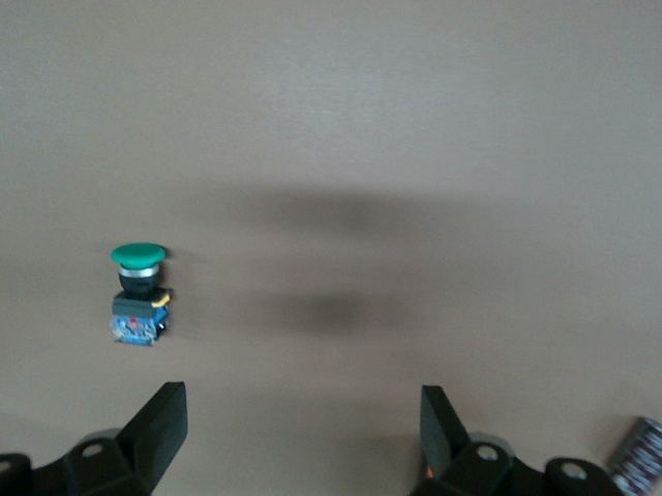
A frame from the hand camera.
Has point (597, 427) got more than 20cm of space between it and the camera?
Answer:
Yep
Has point (183, 133) got more than 10cm of space between it and the camera?
Answer:
Yep
Has point (263, 394) got more than 20cm of space between it and the camera?
Answer:
Yep
Has point (418, 33) got more than 50cm of space between it and the camera?
Answer:
Nope
Has point (239, 386) got more than 80cm of space between it and the camera?
Answer:
Nope
Has point (266, 31) got more than 19cm of space between it and the camera?
Answer:
Yep
Tell me how far into the scene point (145, 338) sits, measured from the camera. Answer in centimetres. Reply in plain English.
Answer:
I'd say 31.8cm.
